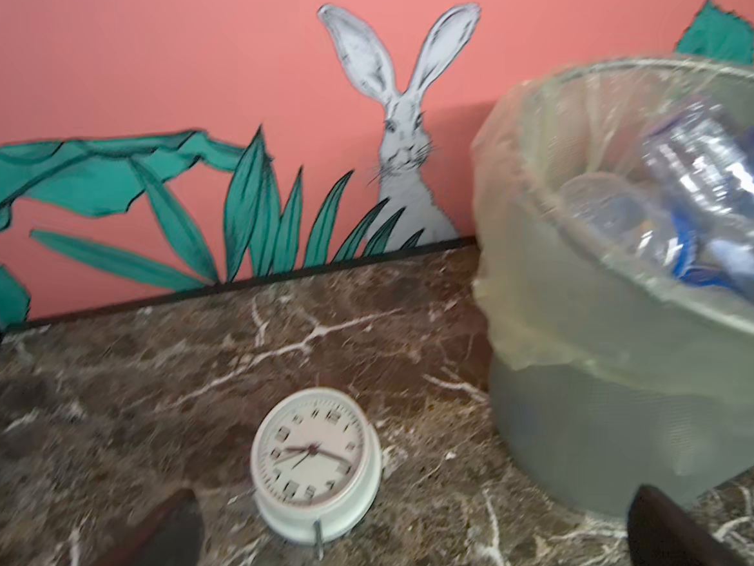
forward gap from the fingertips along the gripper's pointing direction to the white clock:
20.0 centimetres
